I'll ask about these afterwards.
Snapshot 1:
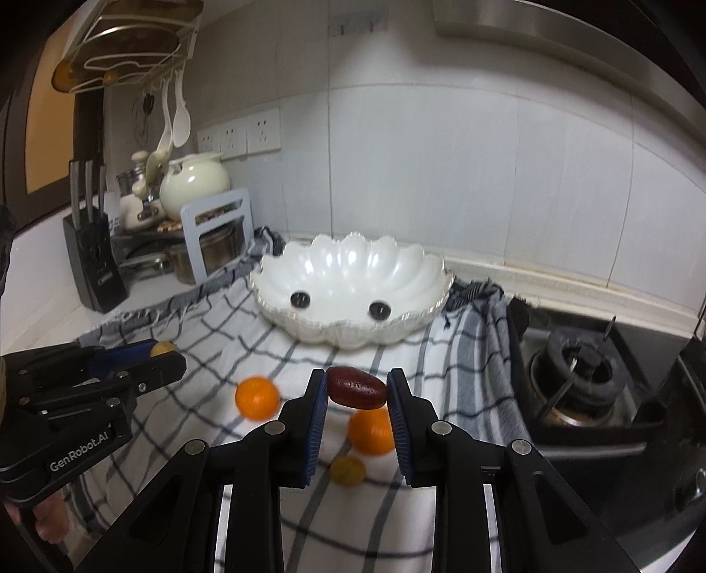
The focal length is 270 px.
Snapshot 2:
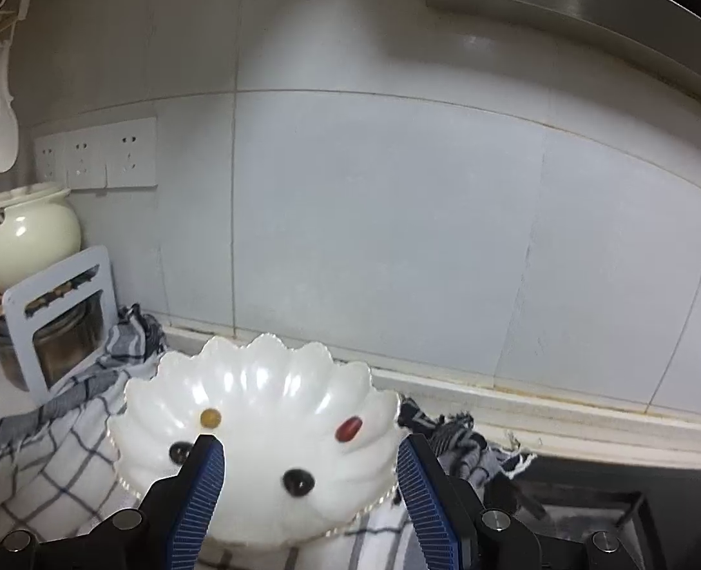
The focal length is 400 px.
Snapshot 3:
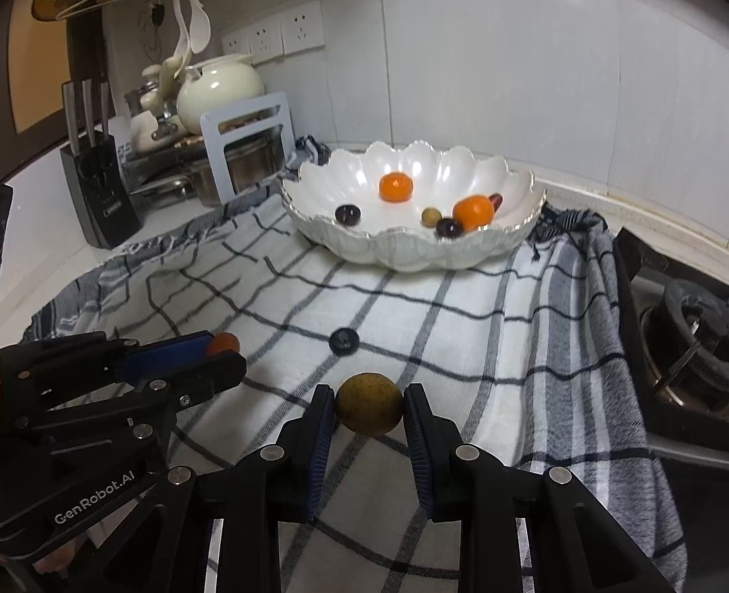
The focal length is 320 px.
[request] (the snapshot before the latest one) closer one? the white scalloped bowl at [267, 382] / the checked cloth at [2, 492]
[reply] checked cloth
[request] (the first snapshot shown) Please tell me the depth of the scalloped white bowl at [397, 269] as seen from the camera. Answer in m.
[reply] 0.47
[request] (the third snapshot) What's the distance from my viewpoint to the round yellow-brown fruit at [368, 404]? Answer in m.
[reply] 0.11
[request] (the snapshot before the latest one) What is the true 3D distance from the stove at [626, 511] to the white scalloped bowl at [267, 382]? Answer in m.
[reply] 0.43
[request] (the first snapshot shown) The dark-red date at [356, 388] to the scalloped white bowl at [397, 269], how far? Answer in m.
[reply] 0.37
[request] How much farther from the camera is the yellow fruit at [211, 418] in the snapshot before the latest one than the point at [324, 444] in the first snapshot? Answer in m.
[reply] 0.17
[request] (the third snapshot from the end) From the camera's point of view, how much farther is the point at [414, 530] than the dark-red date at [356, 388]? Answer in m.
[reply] 0.03
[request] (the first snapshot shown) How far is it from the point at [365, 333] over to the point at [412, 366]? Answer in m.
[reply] 0.07
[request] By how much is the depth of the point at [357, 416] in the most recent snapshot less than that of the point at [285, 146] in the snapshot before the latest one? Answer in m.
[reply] 0.30
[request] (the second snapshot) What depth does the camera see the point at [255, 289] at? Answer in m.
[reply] 0.48
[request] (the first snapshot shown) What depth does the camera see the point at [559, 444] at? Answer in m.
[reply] 0.16
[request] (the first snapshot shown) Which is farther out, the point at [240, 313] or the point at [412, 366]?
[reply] point at [240, 313]
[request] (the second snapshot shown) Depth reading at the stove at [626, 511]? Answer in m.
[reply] 0.27
